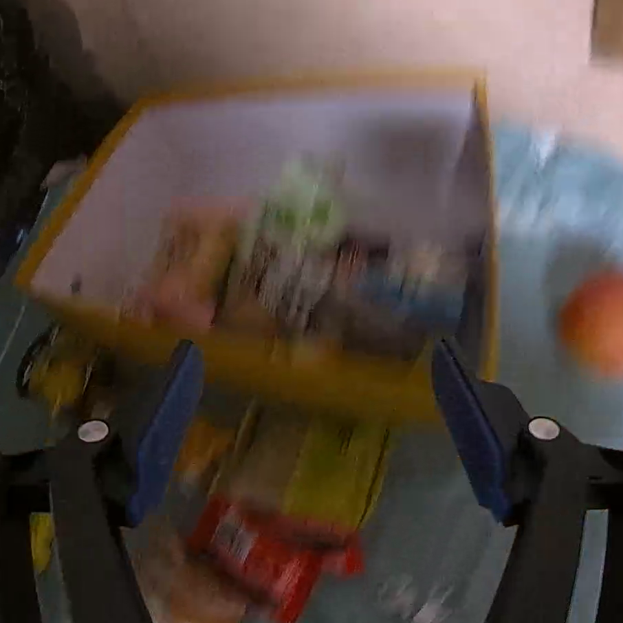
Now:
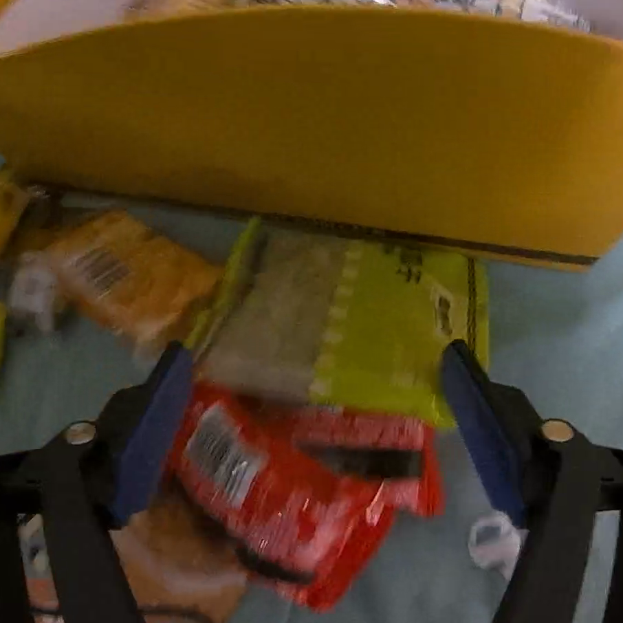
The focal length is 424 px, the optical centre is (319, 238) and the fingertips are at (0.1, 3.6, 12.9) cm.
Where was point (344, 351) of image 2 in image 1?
[301, 486]
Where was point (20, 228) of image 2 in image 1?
[88, 385]
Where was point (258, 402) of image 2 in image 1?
[253, 508]
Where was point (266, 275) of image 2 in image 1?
[260, 440]
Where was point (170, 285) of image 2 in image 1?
[203, 444]
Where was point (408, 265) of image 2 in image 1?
[343, 437]
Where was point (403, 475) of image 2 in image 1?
[336, 549]
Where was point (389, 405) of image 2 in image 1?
[325, 517]
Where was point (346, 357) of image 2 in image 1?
[302, 490]
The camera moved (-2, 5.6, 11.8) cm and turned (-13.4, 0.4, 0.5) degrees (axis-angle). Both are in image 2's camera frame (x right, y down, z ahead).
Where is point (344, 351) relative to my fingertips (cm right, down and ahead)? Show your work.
Same point in image 1: (301, 486)
Lens distortion: too large to triangulate
Depth by eye: about 13.0 cm
Right of the camera = (x - centre x) * depth / focal length = (344 - 319) * 13.0 / 424 = 0.8 cm
Down from the camera = (y - centre y) * depth / focal length = (351 - 238) * 13.0 / 424 = 3.5 cm
Offset = (right, down, depth) - fingertips = (0.8, 3.5, 13.0) - (0.1, 3.6, 12.9) = (0.7, -0.1, 0.1) cm
Between the fingers? yes
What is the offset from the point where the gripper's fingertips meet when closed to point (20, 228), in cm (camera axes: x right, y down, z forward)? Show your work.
Same point in image 1: (88, 385)
Lens distortion: too large to triangulate
Depth by eye: about 20.3 cm
Right of the camera: about -17.6 cm
Down from the camera: about -0.6 cm
Offset = (right, down, depth) - fingertips = (-17.6, -0.6, 20.3) - (0.1, 3.6, 12.9) = (-17.7, -4.2, 7.4) cm
Between the fingers? no
